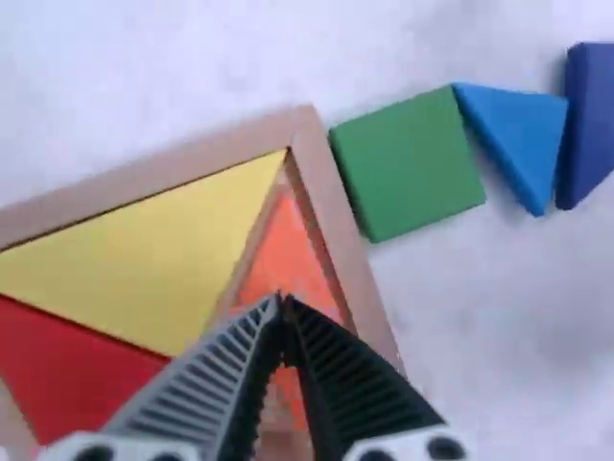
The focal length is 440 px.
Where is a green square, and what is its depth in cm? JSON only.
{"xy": [410, 175], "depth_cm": 11.6}
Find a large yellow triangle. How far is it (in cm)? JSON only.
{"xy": [139, 273], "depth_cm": 11.7}
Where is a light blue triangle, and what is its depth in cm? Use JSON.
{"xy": [519, 125], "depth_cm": 11.5}
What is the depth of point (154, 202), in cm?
11.4
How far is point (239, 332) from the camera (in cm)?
10.6
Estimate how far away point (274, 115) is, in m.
0.113
